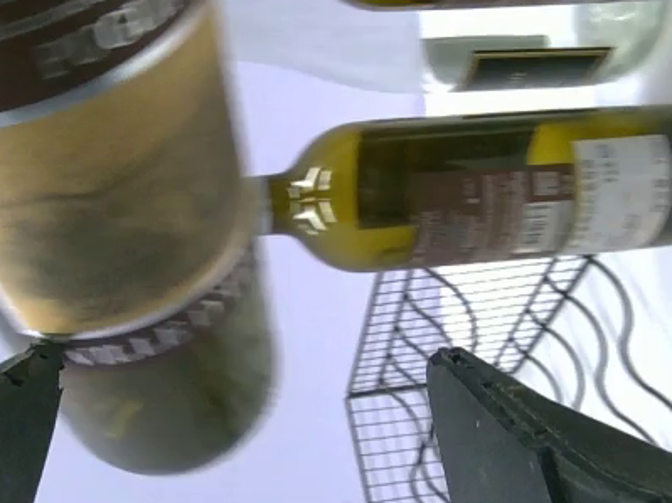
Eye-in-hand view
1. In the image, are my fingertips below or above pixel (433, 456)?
Above.
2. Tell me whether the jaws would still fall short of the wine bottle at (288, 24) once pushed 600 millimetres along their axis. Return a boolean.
False
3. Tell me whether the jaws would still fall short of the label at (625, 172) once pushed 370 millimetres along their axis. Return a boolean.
False
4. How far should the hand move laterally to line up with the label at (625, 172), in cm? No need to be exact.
Right by 17 centimetres.
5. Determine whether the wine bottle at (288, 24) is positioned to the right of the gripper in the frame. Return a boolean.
True
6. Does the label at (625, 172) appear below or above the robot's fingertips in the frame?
Above.
